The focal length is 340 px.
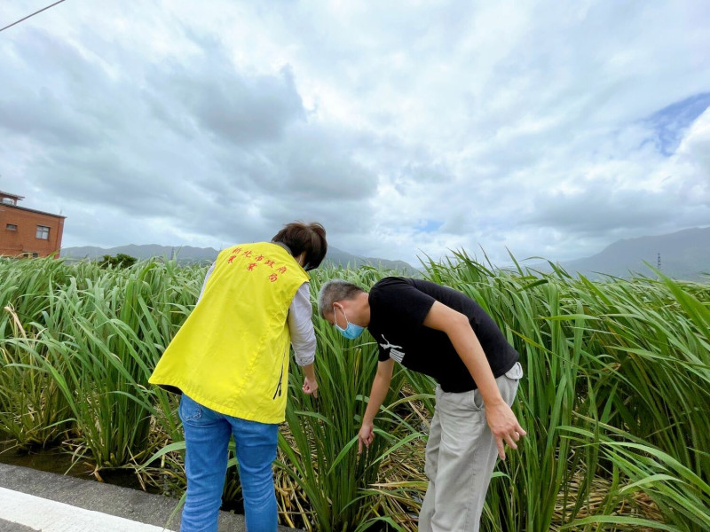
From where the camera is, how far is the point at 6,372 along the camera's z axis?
2.21 metres

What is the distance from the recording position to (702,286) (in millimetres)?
2115

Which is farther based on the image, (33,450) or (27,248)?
(27,248)

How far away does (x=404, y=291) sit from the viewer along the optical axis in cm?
108

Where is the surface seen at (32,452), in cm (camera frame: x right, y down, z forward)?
(-192, 111, 203)

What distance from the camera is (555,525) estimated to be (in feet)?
4.36

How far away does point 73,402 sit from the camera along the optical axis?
1735 mm

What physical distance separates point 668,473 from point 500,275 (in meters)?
1.05

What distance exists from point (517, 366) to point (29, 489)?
7.41 ft

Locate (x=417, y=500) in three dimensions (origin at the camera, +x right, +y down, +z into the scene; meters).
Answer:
(0.27, 1.02, 1.48)

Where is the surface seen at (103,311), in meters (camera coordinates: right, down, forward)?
(-1.40, 0.25, 1.90)

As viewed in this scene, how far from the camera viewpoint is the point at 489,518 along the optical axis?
1213 mm

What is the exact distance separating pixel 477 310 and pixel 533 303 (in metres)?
0.55

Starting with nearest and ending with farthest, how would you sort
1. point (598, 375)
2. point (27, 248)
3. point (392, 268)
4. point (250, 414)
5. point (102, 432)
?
point (250, 414) → point (598, 375) → point (102, 432) → point (392, 268) → point (27, 248)

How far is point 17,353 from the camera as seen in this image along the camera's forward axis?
218cm

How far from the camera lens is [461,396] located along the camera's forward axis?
1.10 metres

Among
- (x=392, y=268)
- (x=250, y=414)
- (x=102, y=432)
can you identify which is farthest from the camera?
(x=392, y=268)

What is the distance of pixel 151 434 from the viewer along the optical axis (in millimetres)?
2135

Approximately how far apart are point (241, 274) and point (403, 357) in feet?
2.17

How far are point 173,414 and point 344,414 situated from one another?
34.6 inches

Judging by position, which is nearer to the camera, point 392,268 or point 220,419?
point 220,419

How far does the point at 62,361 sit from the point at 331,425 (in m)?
1.88

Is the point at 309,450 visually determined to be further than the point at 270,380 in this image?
Yes
